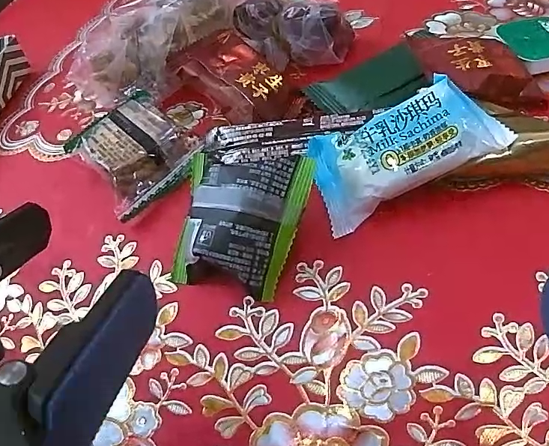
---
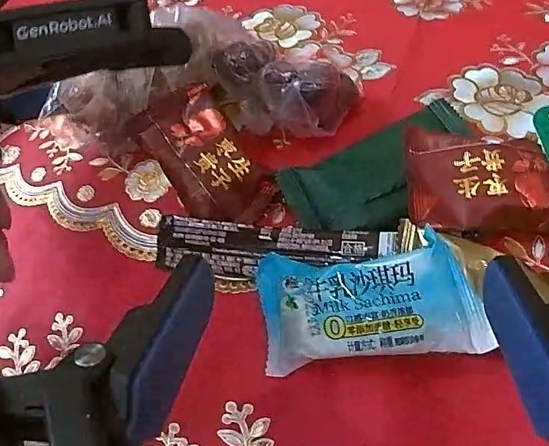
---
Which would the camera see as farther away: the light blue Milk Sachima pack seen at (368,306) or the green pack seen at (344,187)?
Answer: the green pack
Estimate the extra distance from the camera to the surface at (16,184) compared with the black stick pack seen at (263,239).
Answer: 7.9 centimetres
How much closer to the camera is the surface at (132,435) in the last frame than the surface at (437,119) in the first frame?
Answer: 10.8 centimetres
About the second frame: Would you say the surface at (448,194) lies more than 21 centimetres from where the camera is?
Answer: nope
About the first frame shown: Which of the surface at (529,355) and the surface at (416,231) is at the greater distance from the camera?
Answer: the surface at (416,231)
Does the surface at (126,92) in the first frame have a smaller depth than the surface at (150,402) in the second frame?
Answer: nope
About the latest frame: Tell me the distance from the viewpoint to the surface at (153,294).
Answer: 21.2 centimetres
